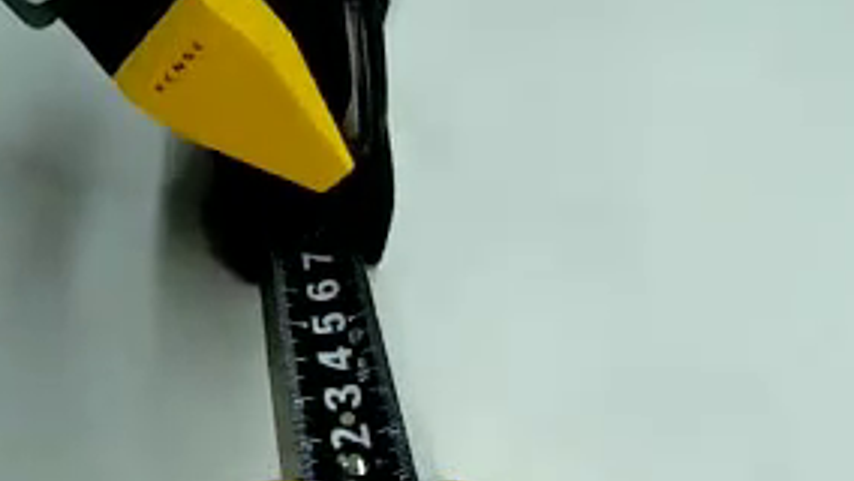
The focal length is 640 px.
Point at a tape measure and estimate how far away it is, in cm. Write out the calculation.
Pixel: (335, 389)
Opposite edges: (278, 412), (392, 382)
Apparent size = √((392 - 278)² + (412 - 382)²) = 118 px
True size ≈ 2.5 cm
Distance from the camera = focal length × true size / apparent size = 640 × 2.5 / 118 = 13.6 cm
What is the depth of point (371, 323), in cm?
14.6
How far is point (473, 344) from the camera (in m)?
0.155
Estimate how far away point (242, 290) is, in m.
0.169
